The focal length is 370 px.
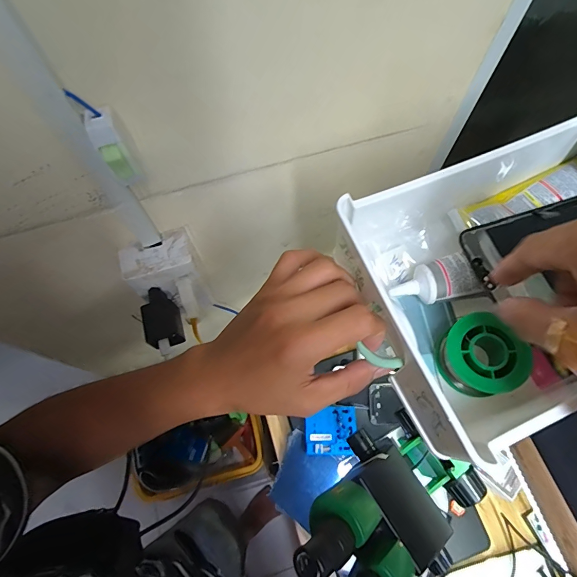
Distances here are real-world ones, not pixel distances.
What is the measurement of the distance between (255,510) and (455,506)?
773 mm

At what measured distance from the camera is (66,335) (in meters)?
0.517

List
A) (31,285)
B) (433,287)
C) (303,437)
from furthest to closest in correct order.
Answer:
(303,437), (31,285), (433,287)

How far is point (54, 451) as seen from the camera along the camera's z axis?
300mm

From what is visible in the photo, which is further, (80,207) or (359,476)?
(359,476)

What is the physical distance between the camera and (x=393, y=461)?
17.47 inches

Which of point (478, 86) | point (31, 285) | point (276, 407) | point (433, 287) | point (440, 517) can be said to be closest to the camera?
point (276, 407)

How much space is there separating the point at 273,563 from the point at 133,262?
1.212m

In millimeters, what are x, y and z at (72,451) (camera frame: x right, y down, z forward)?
(-174, 132, 300)

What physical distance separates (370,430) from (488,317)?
18.83 inches

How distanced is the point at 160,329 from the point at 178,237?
0.310ft

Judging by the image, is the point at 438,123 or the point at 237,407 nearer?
the point at 237,407

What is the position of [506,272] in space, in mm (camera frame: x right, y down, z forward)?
(130, -10, 223)

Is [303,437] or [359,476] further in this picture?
[303,437]

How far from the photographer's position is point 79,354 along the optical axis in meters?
0.578

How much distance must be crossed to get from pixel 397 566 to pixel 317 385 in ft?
0.881

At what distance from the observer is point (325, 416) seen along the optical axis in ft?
2.195

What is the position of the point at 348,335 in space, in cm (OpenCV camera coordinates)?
(3.5, 2.7, 21.8)

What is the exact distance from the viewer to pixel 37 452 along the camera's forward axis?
30.0 cm

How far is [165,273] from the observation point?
0.370 m

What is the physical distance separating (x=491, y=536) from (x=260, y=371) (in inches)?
24.91

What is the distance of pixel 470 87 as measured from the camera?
33.4 centimetres

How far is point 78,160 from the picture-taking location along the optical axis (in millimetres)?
272
